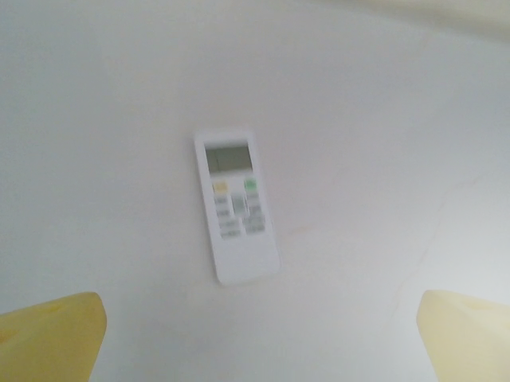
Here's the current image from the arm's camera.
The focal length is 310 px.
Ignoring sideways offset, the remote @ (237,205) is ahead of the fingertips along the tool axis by 16.6 cm.
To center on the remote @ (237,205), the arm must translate left.
